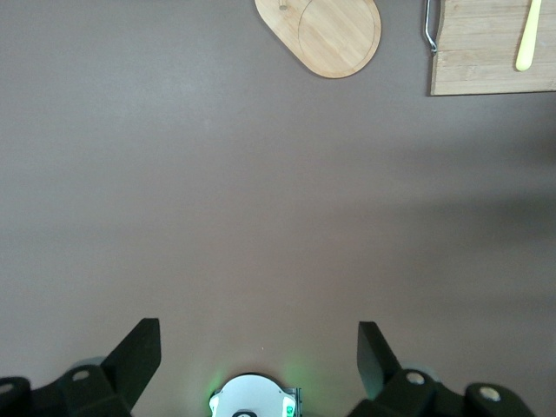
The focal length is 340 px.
Between pixel <365, 362> and pixel <499, 296>, how much farther out is the latter? No need to be exact. -> 51 centimeters
How far does pixel <133, 278> lie from the point of view of this shot? No need to be exact. -> 67 centimeters
Depth of pixel <30, 185> from the viewer? No need to be exact. -> 63 centimeters
Distance of pixel <449, 330> from the lens? No need to be exact. -> 68 centimeters
Estimate depth: pixel <39, 62>. No need to be exact. -> 57 centimeters
